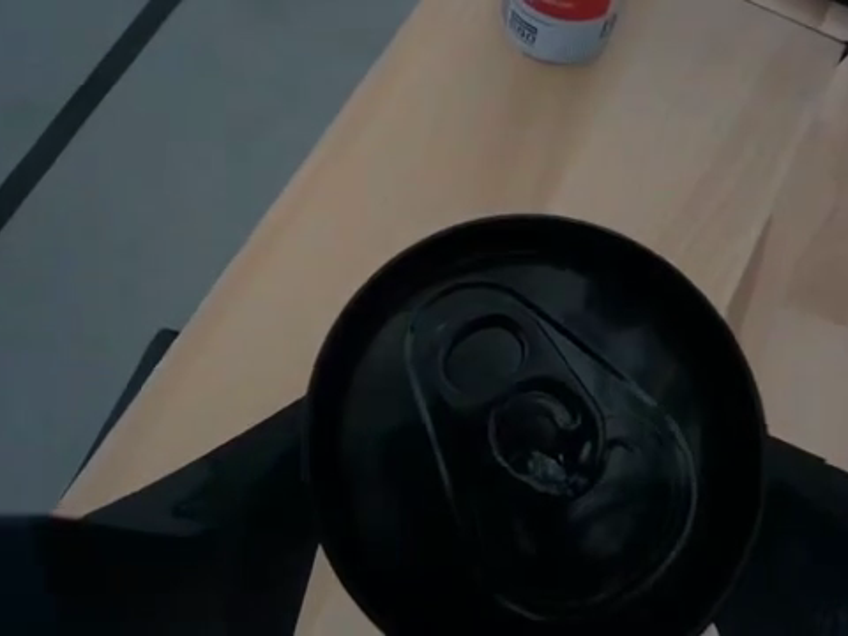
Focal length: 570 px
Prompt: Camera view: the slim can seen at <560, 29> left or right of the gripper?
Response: right

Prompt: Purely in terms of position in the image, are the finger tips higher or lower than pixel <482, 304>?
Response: lower

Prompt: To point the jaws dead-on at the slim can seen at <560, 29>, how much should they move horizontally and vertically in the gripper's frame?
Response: right 0.036 m and up 0.092 m

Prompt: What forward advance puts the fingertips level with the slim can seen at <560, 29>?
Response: 0.186 m

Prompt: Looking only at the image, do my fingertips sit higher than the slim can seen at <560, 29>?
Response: no

